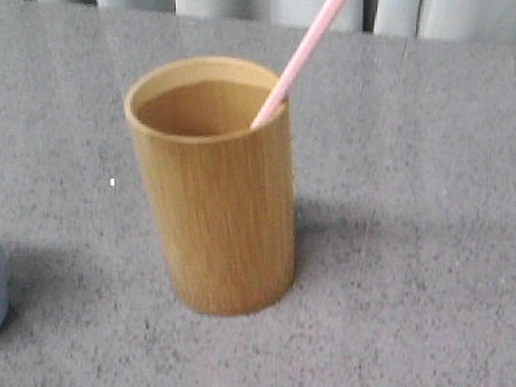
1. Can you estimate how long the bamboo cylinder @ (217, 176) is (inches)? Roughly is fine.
In the real world, the longest dimension of the bamboo cylinder @ (217, 176) is about 6 in.
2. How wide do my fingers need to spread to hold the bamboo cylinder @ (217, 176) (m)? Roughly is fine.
Side to side, the width of the bamboo cylinder @ (217, 176) is about 0.08 m.
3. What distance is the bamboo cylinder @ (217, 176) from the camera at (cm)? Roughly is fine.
Along the camera's viewing axis, the bamboo cylinder @ (217, 176) is 35 cm out.
